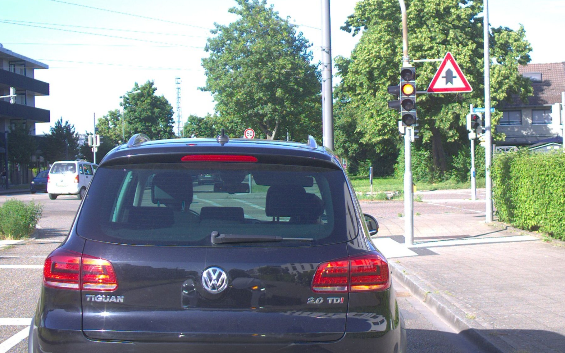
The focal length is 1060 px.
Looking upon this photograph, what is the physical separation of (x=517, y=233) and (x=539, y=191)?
4.61 ft

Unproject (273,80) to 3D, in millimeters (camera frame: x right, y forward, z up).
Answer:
(-550, 66904, 5967)

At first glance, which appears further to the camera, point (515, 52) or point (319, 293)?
point (515, 52)

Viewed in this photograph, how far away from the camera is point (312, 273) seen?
15.2ft

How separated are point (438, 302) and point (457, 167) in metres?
41.5

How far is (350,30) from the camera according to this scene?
5259 centimetres

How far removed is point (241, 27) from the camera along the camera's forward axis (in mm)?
68881

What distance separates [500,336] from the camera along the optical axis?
8.98 metres

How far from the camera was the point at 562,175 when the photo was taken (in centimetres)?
1833

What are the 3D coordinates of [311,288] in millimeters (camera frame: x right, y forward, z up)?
(128, 4751, -499)

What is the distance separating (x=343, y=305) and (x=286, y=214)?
1.59 ft

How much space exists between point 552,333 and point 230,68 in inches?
2383

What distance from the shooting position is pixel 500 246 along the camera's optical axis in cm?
1848

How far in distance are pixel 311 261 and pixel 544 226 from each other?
16515 mm

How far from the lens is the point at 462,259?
16.2 meters

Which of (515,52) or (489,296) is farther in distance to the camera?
(515,52)

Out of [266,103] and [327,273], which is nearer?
[327,273]

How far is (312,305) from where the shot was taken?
4.65 metres

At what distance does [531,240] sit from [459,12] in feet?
108

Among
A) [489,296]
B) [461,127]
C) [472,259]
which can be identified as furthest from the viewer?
[461,127]

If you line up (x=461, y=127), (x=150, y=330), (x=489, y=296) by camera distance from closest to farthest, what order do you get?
(x=150, y=330) → (x=489, y=296) → (x=461, y=127)

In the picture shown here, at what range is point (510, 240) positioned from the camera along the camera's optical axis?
64.4ft

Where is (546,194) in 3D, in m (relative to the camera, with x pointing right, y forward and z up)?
(4.87, 19.61, -0.34)
